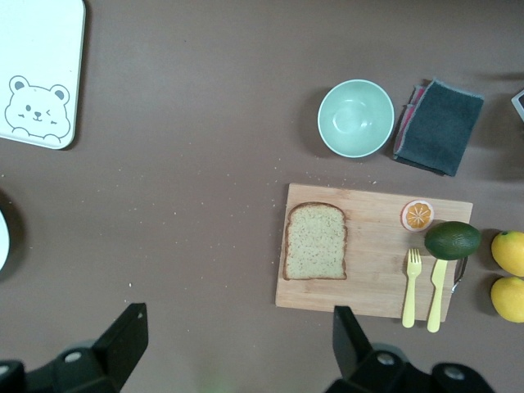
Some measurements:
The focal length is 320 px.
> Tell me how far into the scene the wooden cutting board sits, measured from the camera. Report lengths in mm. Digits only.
576
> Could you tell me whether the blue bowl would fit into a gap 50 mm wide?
no
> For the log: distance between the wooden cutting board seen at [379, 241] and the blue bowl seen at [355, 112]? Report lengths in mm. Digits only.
235
